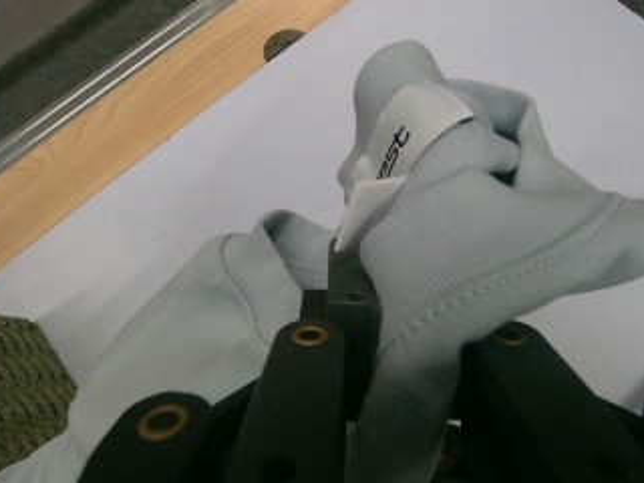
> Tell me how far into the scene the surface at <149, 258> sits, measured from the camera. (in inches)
The depth is 14.4 in.
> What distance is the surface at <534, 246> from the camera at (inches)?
Around 3.1 in.
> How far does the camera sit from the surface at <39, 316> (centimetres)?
36.0 cm, roughly.
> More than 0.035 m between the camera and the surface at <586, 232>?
Yes
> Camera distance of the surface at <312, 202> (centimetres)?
About 36.6 cm.
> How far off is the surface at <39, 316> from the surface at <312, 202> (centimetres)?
Approximately 24.1 cm.
